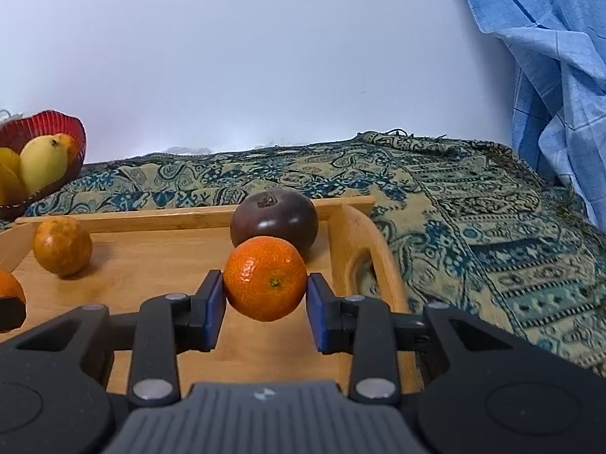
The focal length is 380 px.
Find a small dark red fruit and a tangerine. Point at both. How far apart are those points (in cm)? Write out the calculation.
Small dark red fruit: pixel (280, 211), depth ≈ 26.9 cm
Tangerine: pixel (266, 273), depth ≈ 12.9 cm
Difference in the image plane ≈ 1.6 cm
Depth difference = 26.9 − 12.9 = 14.0 cm
Total distance = √(difference in the image plane² + depth difference²) = √(1.6² + 14.0²) = 14.1 cm
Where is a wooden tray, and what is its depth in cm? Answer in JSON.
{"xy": [146, 253], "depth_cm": 31.9}
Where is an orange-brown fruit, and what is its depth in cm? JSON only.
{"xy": [61, 245], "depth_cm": 27.5}
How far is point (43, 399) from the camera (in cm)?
4.8
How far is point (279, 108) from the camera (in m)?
0.674
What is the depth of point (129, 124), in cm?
70.8
